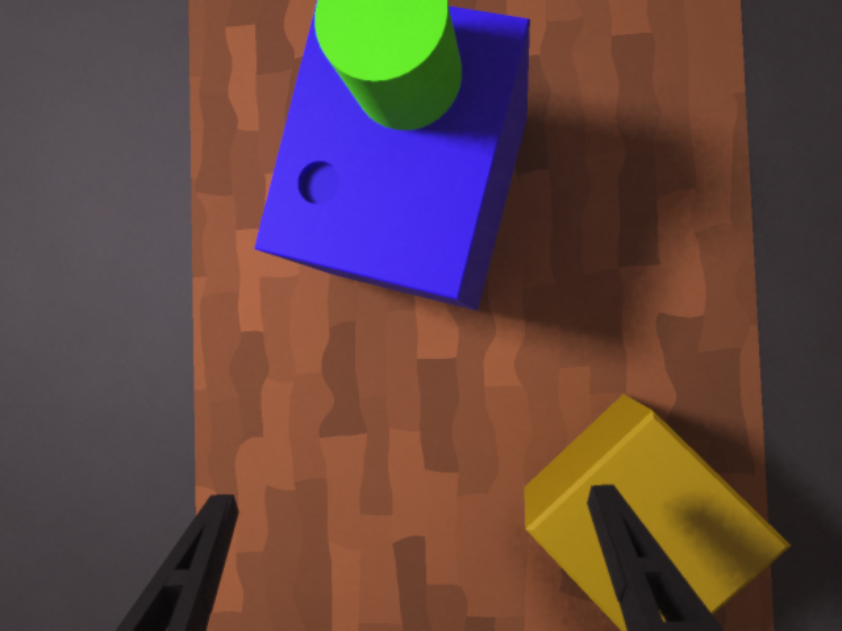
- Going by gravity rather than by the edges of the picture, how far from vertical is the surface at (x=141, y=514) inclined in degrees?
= 90
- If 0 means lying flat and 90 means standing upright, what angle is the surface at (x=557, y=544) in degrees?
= 2
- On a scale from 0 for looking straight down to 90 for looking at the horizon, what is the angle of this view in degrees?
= 10
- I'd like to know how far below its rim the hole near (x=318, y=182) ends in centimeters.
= 0.3
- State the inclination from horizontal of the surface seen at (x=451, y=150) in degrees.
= 0
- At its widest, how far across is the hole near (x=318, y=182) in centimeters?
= 1.2
